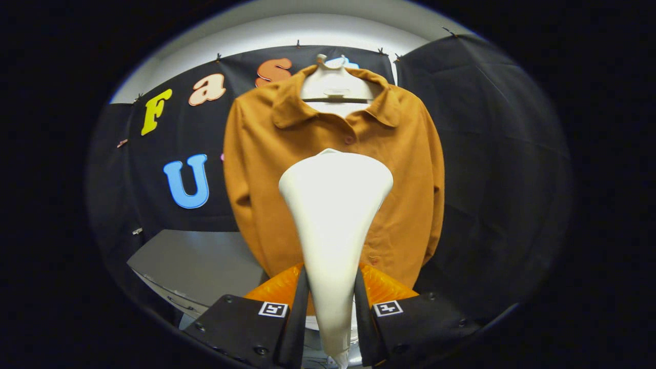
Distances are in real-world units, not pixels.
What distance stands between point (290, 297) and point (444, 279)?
36.51 inches

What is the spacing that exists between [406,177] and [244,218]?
31.2 centimetres

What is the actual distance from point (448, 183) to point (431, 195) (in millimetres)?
481

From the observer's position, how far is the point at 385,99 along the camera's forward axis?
0.25 metres

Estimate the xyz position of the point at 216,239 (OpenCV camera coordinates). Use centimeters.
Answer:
(-33.8, 16.0, 38.6)

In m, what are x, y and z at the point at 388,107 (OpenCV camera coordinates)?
(0.102, -0.172, 0.254)

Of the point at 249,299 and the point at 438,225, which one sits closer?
the point at 249,299

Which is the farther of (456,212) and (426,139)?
(456,212)

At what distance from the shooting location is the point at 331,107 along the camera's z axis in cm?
26.6

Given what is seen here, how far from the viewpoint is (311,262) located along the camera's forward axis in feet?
0.38

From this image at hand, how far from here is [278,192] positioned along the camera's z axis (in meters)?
0.27

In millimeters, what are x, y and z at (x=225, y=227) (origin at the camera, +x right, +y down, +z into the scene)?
(-604, 237, 793)

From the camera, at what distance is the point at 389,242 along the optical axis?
0.32 metres

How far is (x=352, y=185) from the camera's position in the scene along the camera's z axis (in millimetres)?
129

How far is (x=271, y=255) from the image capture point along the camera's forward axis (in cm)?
28.1

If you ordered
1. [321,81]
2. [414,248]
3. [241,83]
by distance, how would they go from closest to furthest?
[321,81], [414,248], [241,83]

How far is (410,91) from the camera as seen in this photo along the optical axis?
742mm

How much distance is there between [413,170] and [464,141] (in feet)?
1.78

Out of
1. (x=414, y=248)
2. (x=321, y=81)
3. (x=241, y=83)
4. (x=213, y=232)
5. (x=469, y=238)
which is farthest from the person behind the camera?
(x=241, y=83)

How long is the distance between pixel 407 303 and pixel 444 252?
2.747ft

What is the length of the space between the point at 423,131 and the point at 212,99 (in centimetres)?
98.7

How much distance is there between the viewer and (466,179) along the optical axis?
56.5 centimetres

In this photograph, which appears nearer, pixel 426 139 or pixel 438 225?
pixel 426 139
